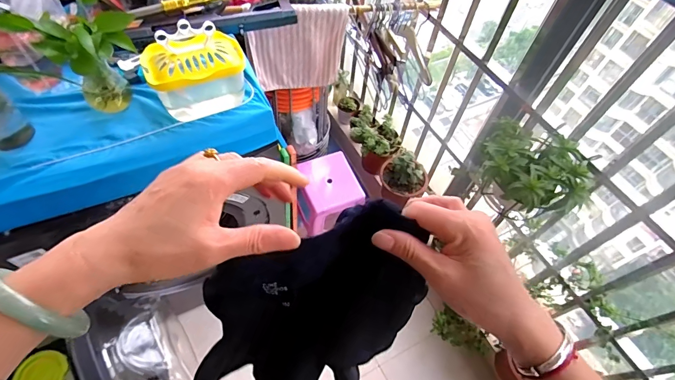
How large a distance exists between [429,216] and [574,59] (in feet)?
2.385

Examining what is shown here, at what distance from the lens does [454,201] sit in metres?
0.335

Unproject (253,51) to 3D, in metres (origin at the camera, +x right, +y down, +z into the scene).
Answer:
(-0.243, -0.401, 1.063)

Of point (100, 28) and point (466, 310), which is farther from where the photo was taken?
point (100, 28)

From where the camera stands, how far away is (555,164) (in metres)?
0.789

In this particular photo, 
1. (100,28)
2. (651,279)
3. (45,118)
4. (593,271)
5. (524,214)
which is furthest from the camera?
(524,214)

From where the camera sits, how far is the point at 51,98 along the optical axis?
30.61 inches

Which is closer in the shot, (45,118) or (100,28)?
(100,28)

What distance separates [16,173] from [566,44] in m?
1.127

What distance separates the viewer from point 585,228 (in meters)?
0.920

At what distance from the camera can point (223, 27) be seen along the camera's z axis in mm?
849

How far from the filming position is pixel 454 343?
1227 mm

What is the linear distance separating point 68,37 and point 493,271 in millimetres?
776

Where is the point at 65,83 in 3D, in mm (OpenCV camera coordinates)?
(-592, -232, 796)

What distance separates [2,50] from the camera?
2.358 feet

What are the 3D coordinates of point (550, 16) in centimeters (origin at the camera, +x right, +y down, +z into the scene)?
(46.6, -37.9, 79.9)

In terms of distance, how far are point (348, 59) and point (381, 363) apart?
4.284 ft

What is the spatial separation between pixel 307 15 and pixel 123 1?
17.96 inches

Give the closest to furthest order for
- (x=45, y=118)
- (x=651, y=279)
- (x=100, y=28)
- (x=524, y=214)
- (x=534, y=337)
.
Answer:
(x=534, y=337)
(x=100, y=28)
(x=45, y=118)
(x=651, y=279)
(x=524, y=214)

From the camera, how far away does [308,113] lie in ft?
4.578

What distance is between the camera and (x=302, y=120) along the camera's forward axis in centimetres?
136.2

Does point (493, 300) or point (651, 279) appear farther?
point (651, 279)

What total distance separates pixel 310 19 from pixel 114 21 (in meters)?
0.523
